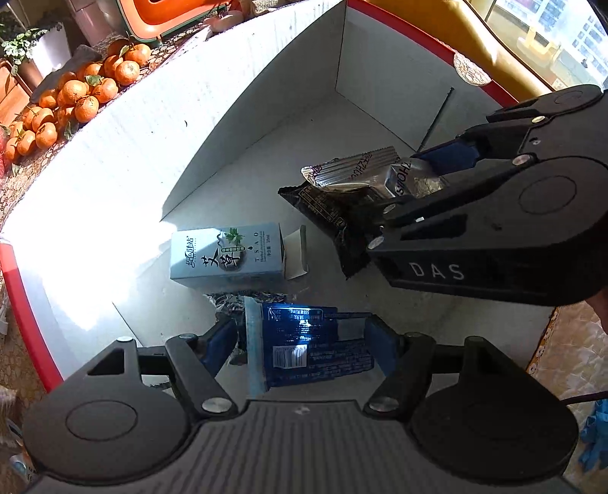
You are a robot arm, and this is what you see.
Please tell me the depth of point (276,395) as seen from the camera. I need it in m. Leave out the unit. 0.167
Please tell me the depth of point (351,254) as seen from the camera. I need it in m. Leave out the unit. 0.176
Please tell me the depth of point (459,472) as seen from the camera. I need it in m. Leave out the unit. 0.035
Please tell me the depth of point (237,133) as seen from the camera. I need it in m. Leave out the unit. 0.197
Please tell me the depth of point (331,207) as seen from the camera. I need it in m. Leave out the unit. 0.173
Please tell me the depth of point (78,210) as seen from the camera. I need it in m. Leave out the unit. 0.128
